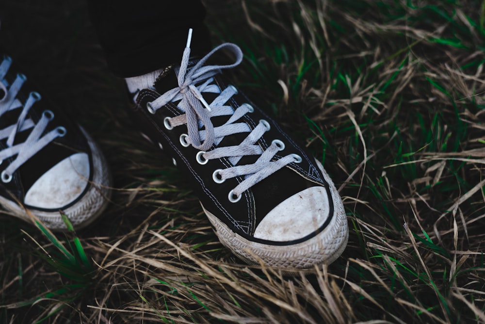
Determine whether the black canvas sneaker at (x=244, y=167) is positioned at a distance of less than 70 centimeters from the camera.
yes
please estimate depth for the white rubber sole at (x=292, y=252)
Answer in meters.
around 0.375 meters
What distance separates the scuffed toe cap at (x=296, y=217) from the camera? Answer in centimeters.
around 38.1 centimeters
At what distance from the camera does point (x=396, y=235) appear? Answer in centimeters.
around 41.9 centimeters
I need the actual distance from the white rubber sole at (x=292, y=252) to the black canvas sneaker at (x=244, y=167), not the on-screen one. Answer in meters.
around 0.083 meters
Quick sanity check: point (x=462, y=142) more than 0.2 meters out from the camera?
yes
